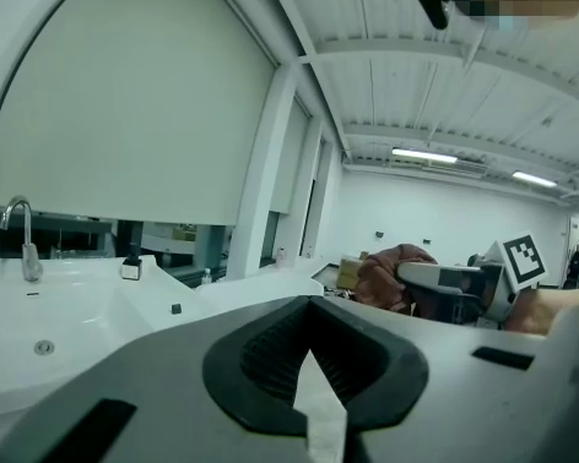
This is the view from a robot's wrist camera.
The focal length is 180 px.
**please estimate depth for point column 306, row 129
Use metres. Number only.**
2.348

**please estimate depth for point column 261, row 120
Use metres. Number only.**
1.467

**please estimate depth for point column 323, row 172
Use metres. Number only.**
3.120

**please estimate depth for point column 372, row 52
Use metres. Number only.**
1.099

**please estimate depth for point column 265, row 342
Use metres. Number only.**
0.077

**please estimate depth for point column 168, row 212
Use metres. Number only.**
0.970

